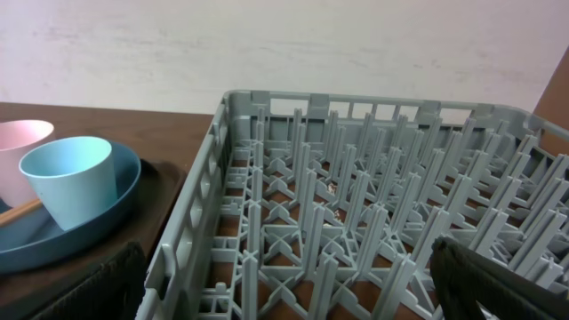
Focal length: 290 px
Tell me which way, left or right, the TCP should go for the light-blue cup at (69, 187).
left
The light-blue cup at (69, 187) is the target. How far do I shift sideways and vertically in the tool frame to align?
left by 7.7 in / down by 2.4 in
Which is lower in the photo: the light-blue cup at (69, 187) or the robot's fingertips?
the robot's fingertips
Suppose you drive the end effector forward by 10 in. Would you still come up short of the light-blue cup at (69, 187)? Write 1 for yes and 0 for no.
0
